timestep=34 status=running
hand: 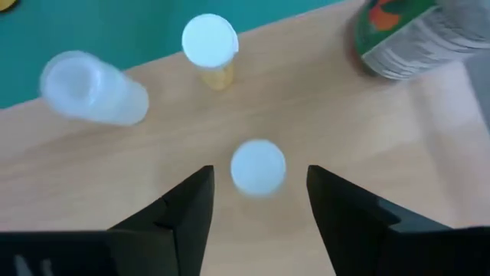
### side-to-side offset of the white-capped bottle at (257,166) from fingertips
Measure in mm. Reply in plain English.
Roughly 4 millimeters left.

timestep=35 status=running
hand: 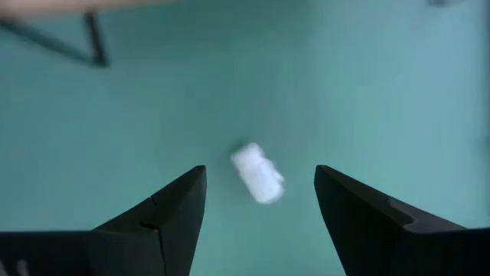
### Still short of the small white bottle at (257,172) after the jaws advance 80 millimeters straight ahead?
yes

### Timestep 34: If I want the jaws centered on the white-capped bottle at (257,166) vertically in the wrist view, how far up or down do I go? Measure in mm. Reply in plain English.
Looks like 3 millimeters up.

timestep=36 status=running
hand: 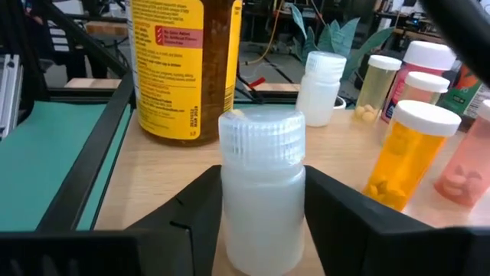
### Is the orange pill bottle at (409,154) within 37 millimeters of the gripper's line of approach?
no

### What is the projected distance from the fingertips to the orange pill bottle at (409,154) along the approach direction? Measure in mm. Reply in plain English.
About 15 millimeters along the axis.

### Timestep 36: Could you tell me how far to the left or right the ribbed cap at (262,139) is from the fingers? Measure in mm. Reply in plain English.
Looks like 4 millimeters left.

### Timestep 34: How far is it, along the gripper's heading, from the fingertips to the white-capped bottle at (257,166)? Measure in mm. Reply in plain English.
Roughly 5 millimeters ahead of the tips.

